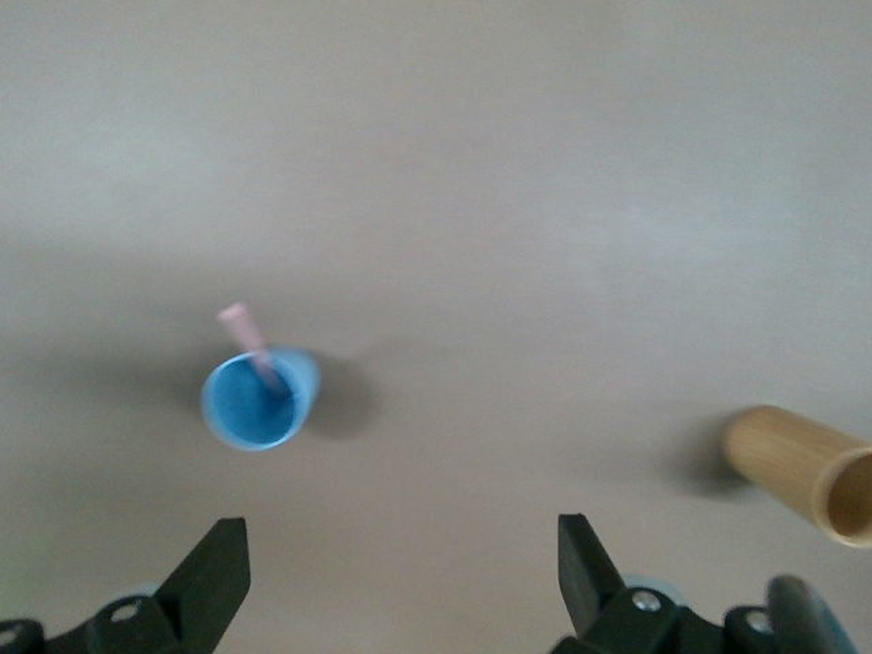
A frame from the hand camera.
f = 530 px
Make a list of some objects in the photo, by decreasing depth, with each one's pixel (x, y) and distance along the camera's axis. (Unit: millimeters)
- blue plastic cup: [248, 414]; 463 mm
- wooden cup: [822, 473]; 410 mm

